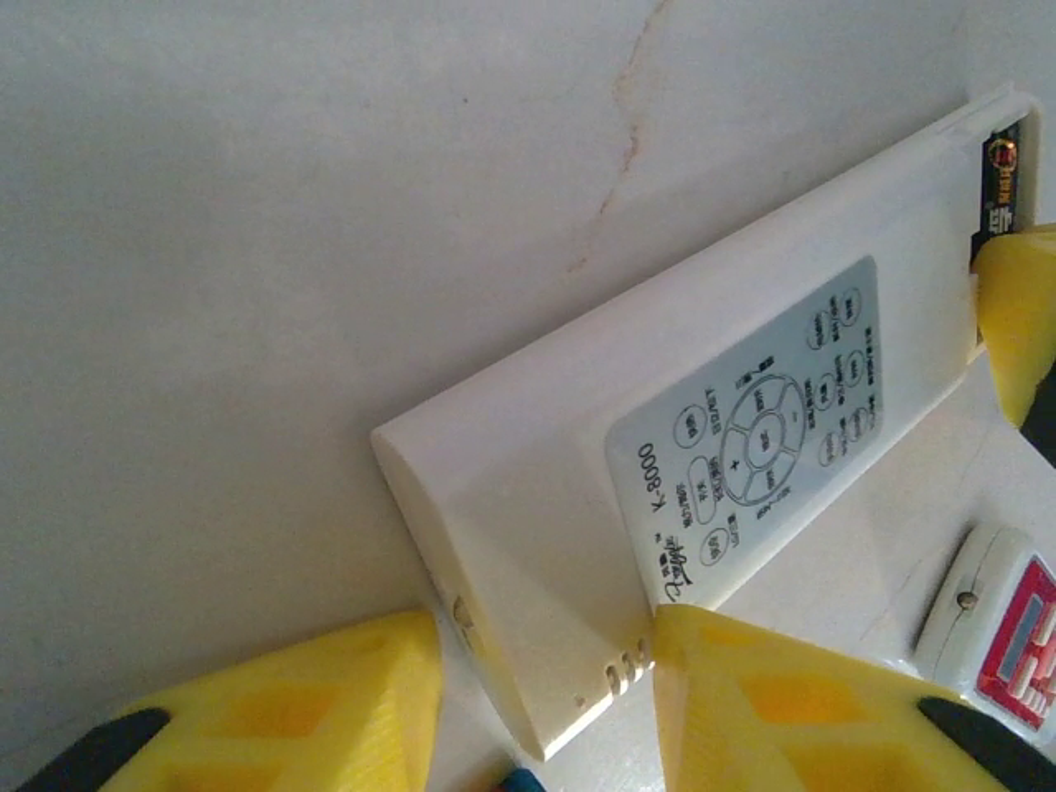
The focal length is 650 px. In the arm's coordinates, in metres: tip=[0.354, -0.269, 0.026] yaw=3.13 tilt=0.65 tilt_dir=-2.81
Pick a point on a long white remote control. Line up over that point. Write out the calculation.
Long white remote control: at (545, 512)
Spot straight below the gripper: (539, 636)
Error right in the image: about -0.005 m
Error up in the image: about 0.024 m
Image right, in the arm's axes = (cos(yaw), sin(yaw)) = (cos(3.13), sin(3.13)) = (-1.000, 0.012)
Image up, in the arm's axes = (-sin(yaw), cos(yaw)) = (-0.012, -1.000)
Move = error right * image right + error up * image up = -0.005 * (-1.000, 0.012) + 0.024 * (-0.012, -1.000) = (0.005, -0.024) m
New position = tip + move = (0.354, -0.269) + (0.005, -0.024) = (0.359, -0.293) m
Distance to move = sqrt(0.005^2 + (-0.024)^2) = 0.025 m
Lined up before the move (within 0.02 m)? 0.025 >= 0.02, so no
